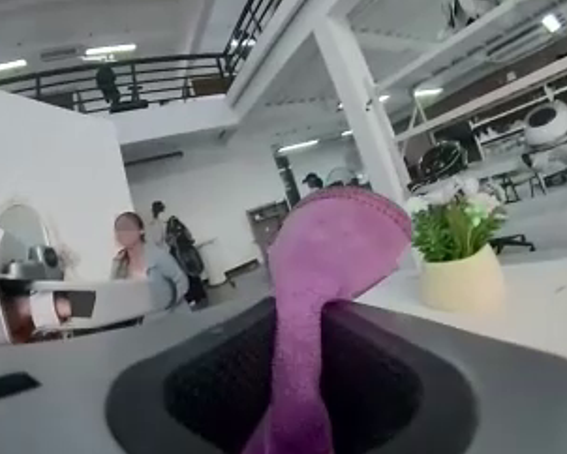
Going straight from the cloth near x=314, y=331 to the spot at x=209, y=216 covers 4.86 m.
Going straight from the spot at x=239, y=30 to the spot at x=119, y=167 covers 2.76 m.
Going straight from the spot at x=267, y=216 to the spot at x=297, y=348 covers 5.11 m.
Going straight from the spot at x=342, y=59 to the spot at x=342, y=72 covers 0.11 m.
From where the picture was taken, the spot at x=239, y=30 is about 3.41 m away.
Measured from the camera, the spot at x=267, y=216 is 5.19 m away.
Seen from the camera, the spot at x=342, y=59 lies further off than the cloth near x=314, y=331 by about 1.86 m.
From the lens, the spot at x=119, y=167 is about 2.11 m away.
